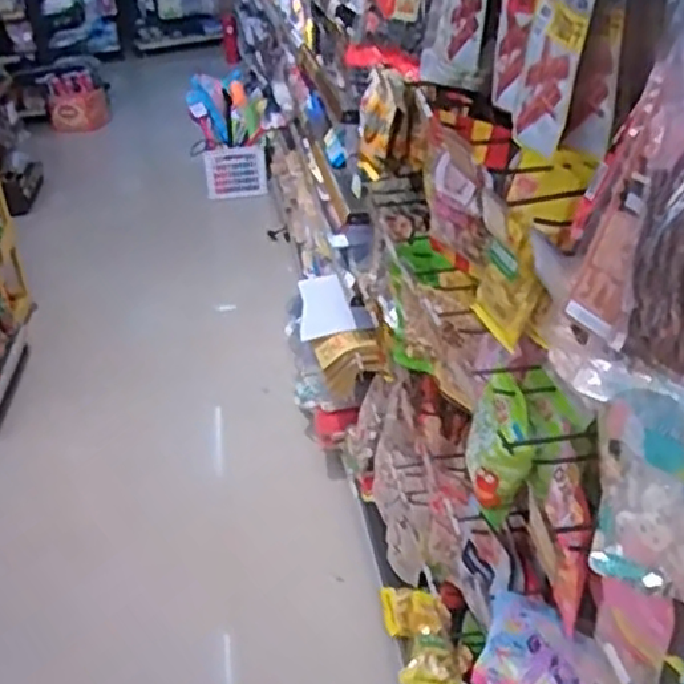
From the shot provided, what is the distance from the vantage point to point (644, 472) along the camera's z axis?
2.317ft

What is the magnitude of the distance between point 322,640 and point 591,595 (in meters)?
1.351

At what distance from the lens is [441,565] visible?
152.9cm

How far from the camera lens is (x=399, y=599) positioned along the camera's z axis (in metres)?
1.893

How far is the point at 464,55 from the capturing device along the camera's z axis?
106.7cm

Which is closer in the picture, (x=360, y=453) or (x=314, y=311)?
(x=360, y=453)

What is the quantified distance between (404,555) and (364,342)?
59.1cm

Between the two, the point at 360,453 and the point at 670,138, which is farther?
the point at 360,453

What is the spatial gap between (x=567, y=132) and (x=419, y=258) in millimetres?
767

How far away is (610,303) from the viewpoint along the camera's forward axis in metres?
0.572

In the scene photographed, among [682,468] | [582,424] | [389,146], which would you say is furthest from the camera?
[389,146]

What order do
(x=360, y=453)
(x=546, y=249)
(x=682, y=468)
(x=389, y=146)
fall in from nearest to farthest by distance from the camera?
(x=682, y=468) → (x=546, y=249) → (x=389, y=146) → (x=360, y=453)

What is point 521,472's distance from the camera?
1.074 m

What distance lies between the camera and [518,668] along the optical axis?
95.5 centimetres

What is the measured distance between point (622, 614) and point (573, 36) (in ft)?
1.944

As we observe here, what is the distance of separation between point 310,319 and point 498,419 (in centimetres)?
157.0

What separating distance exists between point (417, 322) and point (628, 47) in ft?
3.002

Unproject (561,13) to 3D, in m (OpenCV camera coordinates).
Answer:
(0.189, -0.284, 0.744)

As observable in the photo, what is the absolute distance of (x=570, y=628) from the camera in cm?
102.8

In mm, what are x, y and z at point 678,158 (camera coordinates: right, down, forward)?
(205, -112, 528)

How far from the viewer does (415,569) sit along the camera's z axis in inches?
75.58

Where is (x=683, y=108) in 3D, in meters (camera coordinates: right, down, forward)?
(0.209, -0.143, 0.528)

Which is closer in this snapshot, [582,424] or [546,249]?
[546,249]
